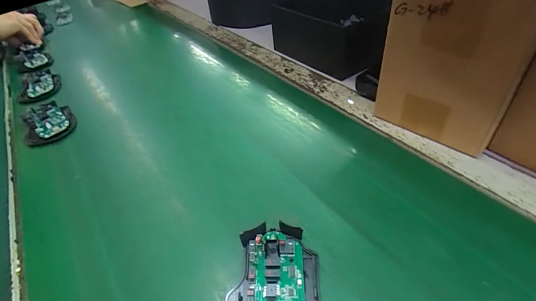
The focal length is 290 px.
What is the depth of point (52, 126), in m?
0.482
